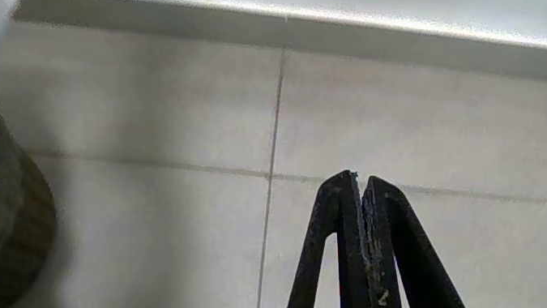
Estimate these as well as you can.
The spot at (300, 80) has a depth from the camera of 85.1 cm.
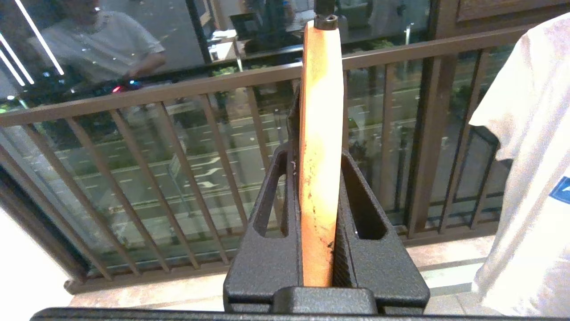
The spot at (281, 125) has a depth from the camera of 84.9 cm.
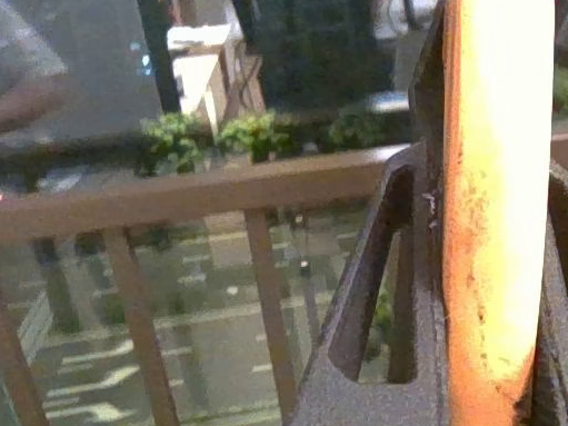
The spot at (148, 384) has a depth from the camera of 75.4 cm.
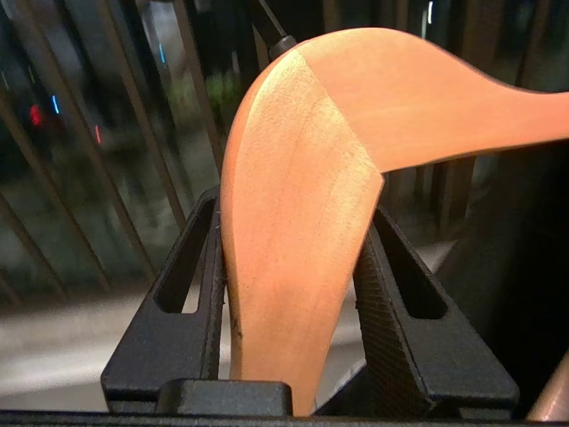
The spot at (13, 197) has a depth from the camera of 82.6 cm.
